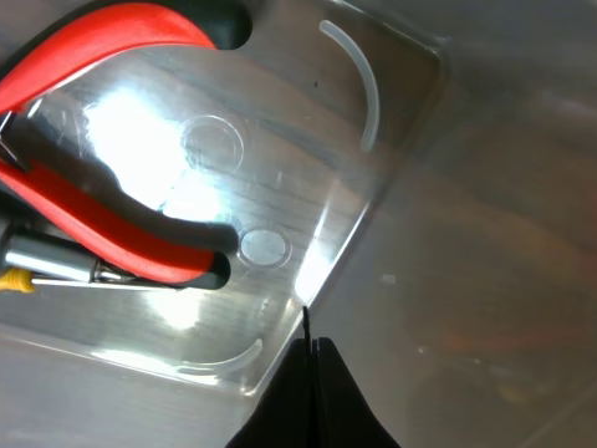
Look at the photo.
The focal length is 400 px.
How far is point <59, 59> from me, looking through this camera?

About 9.8 cm.

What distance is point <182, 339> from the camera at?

I'd say 16.5 cm.

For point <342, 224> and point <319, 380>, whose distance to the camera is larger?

Point <342, 224>, I'd say.

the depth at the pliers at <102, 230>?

The pliers at <102, 230> sits about 12.2 cm away.

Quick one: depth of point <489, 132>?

Its depth is about 12.2 cm.

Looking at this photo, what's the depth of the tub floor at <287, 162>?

Looks like 12.6 cm.

